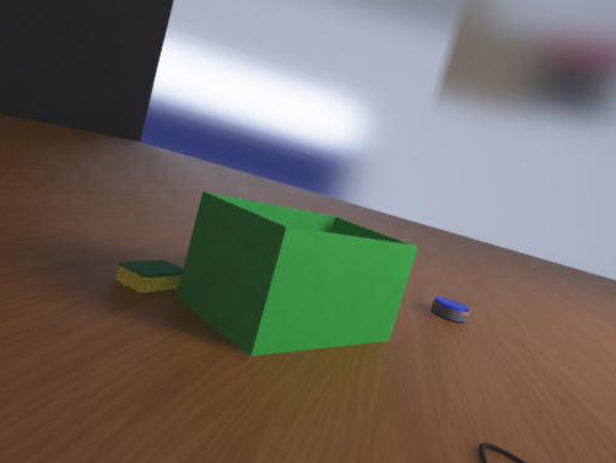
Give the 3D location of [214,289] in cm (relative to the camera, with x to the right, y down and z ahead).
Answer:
(-13.1, 8.1, 68.4)

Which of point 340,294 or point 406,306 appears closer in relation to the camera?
point 340,294

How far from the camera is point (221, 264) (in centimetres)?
67.8

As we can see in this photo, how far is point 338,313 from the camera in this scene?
0.707 m

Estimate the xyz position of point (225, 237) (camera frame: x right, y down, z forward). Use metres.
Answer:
(-0.115, 0.009, 0.679)

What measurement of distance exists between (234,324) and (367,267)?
0.705ft

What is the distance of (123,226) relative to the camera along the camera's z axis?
113.5 centimetres

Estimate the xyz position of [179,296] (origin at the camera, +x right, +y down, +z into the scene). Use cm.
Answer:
(-19.5, 9.9, 74.5)

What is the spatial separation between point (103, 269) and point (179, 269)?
0.120 metres

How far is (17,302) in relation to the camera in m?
0.588

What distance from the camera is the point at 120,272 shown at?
748 mm

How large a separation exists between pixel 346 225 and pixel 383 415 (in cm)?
42.5

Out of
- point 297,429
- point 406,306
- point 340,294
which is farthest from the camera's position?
point 406,306

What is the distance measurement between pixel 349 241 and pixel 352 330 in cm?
15.5

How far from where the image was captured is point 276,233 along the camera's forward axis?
0.603 metres

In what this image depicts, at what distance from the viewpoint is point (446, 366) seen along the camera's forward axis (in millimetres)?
770

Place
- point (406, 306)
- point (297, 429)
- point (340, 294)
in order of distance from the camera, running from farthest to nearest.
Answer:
point (406, 306), point (340, 294), point (297, 429)

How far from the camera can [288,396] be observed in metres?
0.534

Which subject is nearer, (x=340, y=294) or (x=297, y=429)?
(x=297, y=429)

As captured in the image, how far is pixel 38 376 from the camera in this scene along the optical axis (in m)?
0.448

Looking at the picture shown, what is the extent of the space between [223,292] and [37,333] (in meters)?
0.224

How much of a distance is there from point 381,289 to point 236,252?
247 mm
